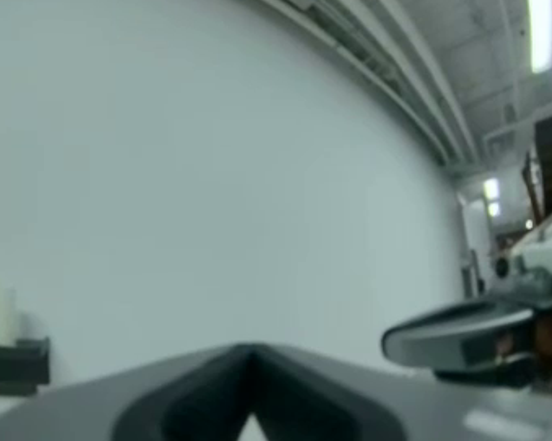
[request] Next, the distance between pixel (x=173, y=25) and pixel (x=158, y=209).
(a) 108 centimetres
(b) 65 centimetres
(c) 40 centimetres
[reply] (b) 65 centimetres
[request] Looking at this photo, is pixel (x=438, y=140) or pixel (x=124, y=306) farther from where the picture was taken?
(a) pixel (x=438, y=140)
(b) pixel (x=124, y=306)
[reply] (a) pixel (x=438, y=140)
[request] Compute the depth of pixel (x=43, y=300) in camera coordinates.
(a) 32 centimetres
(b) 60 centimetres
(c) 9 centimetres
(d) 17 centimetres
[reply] (a) 32 centimetres
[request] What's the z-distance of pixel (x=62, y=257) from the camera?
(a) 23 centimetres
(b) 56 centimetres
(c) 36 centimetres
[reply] (c) 36 centimetres
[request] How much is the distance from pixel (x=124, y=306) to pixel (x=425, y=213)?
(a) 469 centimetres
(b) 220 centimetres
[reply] (b) 220 centimetres
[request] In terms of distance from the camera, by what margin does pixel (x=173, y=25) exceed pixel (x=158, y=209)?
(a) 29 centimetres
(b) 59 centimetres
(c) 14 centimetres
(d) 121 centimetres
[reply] (c) 14 centimetres
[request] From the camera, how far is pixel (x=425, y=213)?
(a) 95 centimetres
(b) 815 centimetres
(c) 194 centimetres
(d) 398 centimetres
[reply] (c) 194 centimetres
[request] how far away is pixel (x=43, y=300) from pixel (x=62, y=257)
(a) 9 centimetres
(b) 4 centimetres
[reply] (a) 9 centimetres
